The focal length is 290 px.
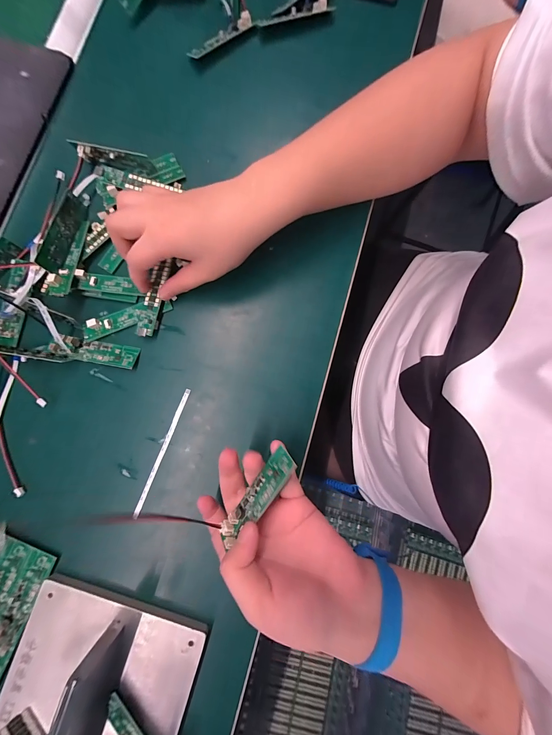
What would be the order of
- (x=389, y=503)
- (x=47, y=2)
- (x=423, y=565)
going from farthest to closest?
(x=47, y=2)
(x=423, y=565)
(x=389, y=503)

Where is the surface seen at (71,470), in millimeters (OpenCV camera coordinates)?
(-182, 91, 254)

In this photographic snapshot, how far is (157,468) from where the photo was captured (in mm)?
254

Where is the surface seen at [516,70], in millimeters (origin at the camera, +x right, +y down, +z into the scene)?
(157, -193, 186)

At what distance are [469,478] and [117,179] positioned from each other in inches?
15.26

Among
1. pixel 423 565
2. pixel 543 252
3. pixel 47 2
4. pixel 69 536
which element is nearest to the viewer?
pixel 543 252

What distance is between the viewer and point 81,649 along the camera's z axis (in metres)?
0.231

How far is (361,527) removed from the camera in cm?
55.8

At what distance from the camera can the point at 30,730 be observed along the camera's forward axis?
0.580 feet

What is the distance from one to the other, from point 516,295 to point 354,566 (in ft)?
0.687

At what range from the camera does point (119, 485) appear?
0.250 meters

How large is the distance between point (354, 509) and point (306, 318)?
18.35 inches

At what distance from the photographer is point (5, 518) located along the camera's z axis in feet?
0.800

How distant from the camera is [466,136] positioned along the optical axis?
0.793ft

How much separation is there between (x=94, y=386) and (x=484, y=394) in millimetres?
314

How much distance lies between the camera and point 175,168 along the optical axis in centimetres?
29.1

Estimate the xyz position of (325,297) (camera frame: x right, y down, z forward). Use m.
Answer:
(0.048, -0.069, 0.281)

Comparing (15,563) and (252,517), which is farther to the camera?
(15,563)

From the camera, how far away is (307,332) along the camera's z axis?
27.9 cm

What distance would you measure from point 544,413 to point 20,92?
1.785ft

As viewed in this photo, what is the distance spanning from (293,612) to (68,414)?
24.4 centimetres

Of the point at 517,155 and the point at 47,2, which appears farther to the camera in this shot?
the point at 47,2

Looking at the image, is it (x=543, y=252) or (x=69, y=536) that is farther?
(x=69, y=536)
